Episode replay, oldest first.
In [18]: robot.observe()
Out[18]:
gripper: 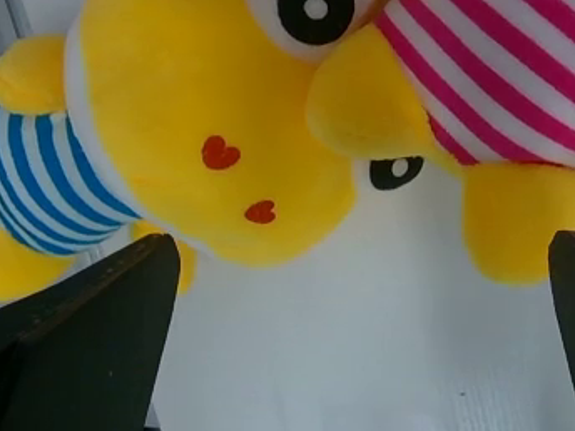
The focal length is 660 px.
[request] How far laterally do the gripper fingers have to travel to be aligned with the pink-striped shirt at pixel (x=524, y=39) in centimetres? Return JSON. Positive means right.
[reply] {"right_cm": 4.2}
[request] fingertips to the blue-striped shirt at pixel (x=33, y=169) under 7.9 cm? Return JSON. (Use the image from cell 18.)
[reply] {"value": false}
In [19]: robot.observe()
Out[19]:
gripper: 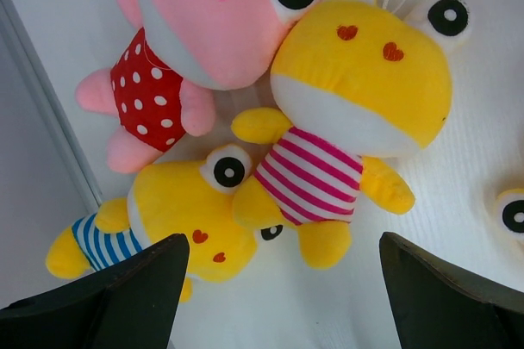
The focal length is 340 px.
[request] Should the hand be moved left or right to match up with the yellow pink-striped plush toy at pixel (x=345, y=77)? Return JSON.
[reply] {"value": "right"}
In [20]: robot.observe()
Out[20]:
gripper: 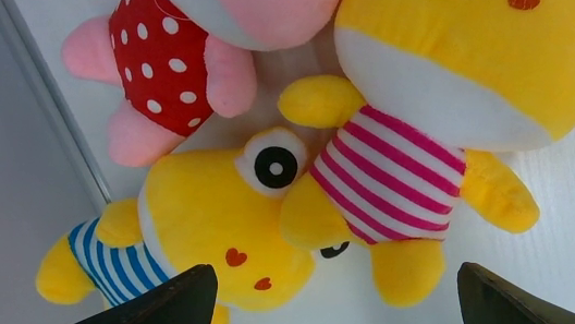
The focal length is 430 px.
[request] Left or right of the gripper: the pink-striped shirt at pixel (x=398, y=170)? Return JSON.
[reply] {"value": "right"}
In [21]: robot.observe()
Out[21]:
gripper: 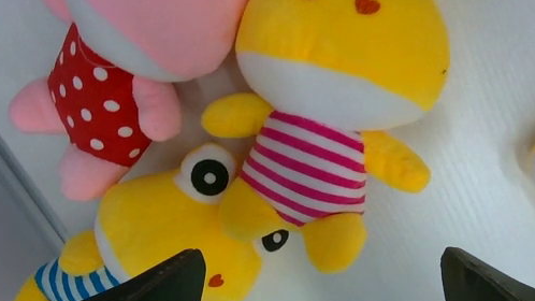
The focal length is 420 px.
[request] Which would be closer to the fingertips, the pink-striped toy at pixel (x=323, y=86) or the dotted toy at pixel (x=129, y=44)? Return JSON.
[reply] {"value": "pink-striped toy"}
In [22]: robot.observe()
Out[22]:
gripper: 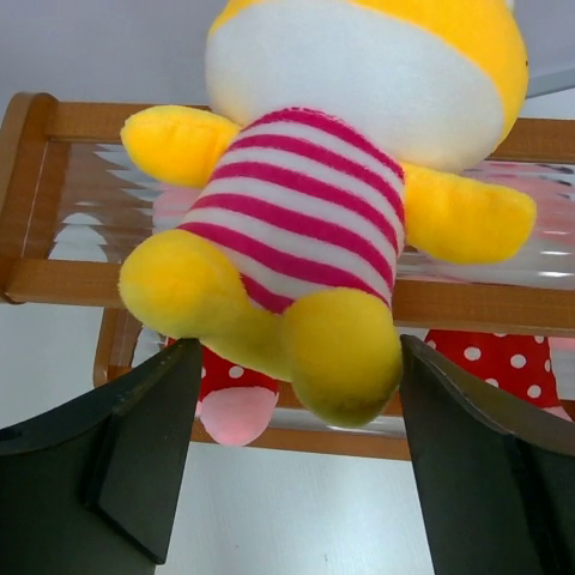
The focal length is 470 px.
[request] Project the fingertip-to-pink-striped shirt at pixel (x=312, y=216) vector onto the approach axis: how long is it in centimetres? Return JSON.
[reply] {"value_cm": 2.4}
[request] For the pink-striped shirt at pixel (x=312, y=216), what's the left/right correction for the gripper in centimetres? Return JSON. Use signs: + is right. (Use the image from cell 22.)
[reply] {"right_cm": 0.4}
